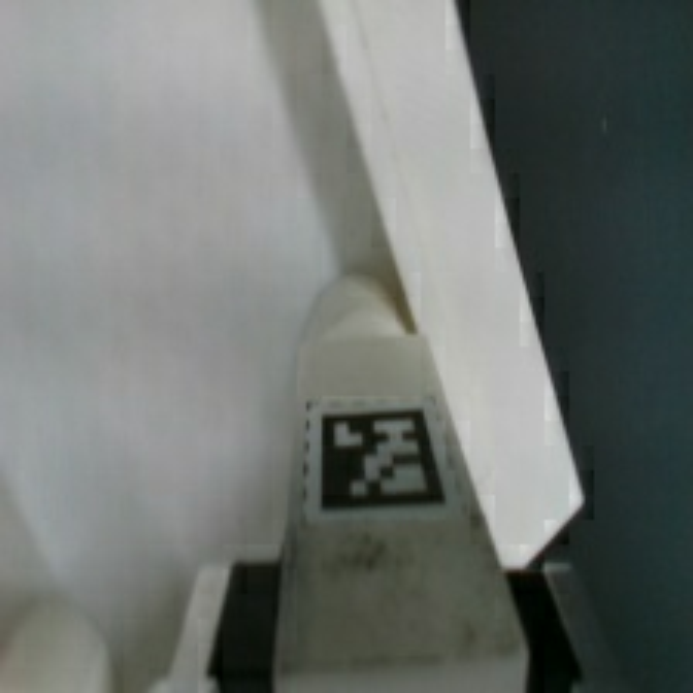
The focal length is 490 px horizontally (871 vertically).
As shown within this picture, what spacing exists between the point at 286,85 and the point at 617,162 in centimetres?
10.2

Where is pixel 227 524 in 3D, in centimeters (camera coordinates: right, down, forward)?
(-4.0, 3.3, 15.6)

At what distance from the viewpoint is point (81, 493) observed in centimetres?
15.1

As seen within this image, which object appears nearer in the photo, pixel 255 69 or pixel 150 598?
pixel 255 69

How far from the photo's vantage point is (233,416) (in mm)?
151

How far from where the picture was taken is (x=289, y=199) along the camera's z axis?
14.2 cm

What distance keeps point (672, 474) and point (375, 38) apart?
0.137 meters

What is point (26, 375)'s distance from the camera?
144 millimetres

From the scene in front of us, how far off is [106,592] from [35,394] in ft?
0.135

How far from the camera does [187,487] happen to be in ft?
0.504

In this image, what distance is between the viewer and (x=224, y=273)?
144 mm

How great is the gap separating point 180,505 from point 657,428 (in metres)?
0.159

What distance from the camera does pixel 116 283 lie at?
142 millimetres

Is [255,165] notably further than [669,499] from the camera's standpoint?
No

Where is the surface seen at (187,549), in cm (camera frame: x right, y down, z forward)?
(-5.2, 3.7, 15.6)

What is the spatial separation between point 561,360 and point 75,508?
157 millimetres

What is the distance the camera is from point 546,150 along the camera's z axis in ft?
0.490

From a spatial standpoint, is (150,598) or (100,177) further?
(150,598)

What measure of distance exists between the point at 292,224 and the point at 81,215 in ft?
0.193

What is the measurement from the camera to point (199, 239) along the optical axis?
14.2cm

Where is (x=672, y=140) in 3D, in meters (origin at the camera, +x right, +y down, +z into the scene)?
(0.100, -0.035, 0.152)
